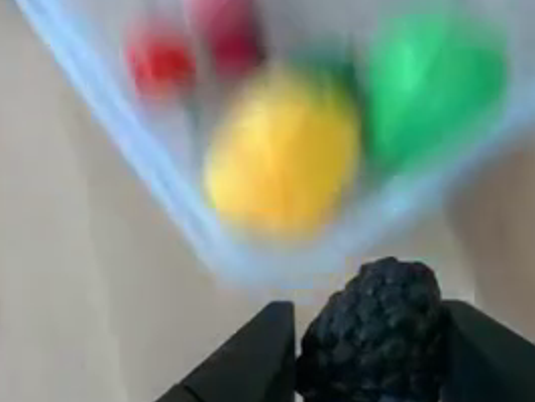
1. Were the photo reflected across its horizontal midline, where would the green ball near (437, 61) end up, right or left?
right
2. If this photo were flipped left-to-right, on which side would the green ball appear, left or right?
left
